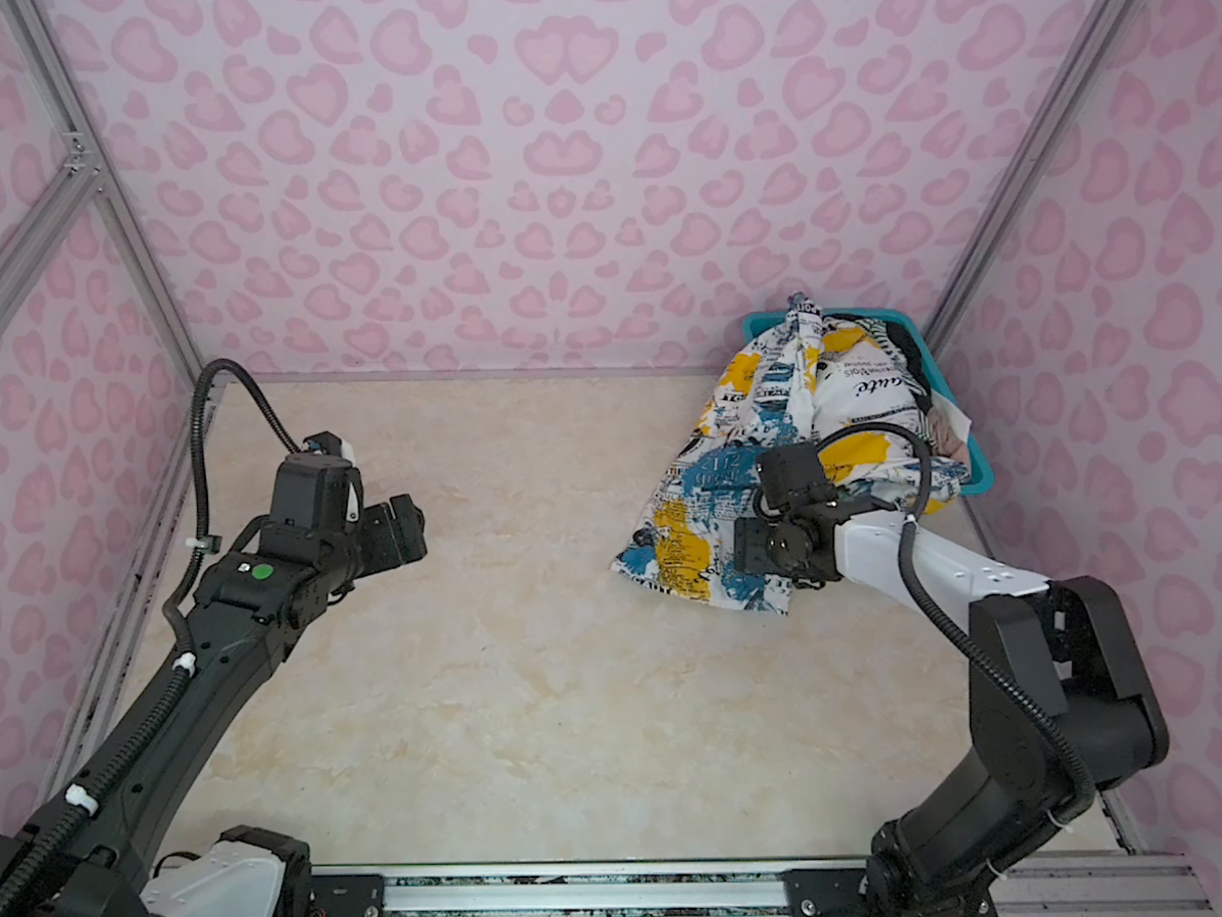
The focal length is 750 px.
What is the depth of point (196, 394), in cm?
60.4
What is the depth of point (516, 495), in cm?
108.4
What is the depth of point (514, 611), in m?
0.970
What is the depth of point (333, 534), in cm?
63.8
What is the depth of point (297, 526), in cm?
61.3
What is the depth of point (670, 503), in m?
1.043
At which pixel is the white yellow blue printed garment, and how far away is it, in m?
(802, 379), 0.955 m
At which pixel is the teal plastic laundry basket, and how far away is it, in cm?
(753, 326), 115.9 cm
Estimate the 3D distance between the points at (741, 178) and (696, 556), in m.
0.510
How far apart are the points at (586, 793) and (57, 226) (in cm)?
86.8
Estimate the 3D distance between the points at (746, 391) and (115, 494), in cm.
88.4
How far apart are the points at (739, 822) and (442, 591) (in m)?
0.436
